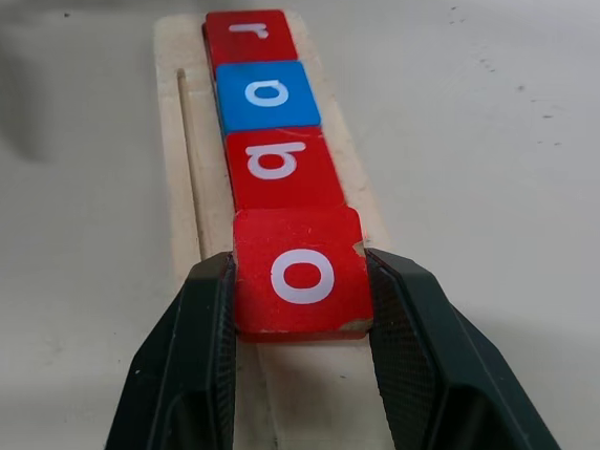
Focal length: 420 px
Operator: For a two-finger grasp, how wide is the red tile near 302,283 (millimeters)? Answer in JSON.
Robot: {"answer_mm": 28}
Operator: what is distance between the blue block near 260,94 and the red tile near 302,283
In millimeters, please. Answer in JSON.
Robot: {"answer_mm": 71}
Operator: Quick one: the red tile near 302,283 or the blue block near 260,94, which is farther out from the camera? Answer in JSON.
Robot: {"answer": "blue block"}
